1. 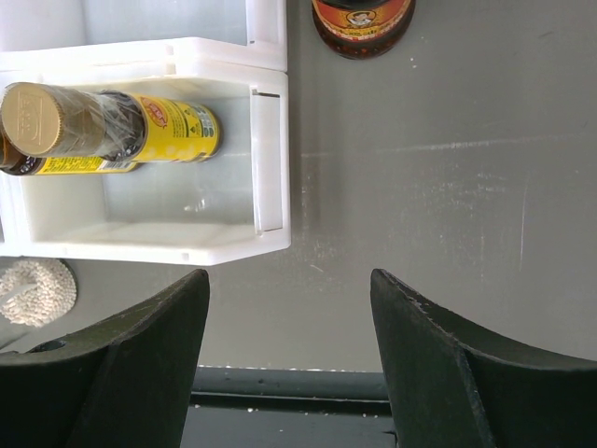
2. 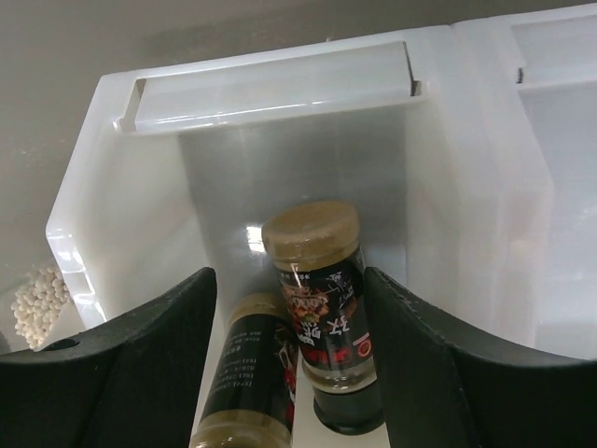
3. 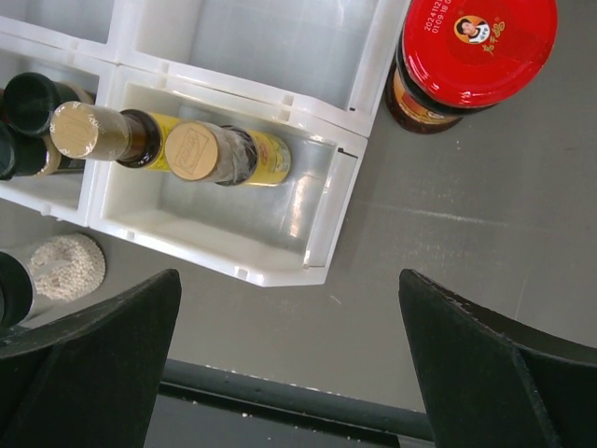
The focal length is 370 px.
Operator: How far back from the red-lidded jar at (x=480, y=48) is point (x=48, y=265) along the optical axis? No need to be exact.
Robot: 17 centimeters
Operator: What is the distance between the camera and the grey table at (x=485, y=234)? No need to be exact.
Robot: 30 centimeters
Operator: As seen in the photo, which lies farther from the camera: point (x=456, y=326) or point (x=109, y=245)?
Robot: point (x=109, y=245)
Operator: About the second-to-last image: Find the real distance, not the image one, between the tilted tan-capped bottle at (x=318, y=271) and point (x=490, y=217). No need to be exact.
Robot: 7 centimeters
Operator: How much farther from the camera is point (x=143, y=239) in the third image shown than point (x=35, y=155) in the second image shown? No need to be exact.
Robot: 9 centimeters
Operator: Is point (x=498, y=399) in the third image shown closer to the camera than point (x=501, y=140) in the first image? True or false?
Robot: true
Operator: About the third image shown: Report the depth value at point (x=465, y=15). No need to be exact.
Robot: 16 centimeters
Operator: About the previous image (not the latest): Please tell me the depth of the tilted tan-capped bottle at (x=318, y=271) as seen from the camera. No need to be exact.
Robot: 14 centimeters
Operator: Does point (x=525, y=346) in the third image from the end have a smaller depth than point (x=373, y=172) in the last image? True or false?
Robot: true
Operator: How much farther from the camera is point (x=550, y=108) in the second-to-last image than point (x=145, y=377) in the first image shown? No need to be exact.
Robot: 6 centimeters
